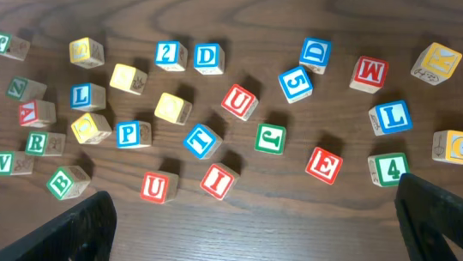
The hand is nearer to either the yellow-faced cube @ (x=129, y=77) or the light-wood cube @ (x=86, y=49), and that one is the yellow-faced cube.
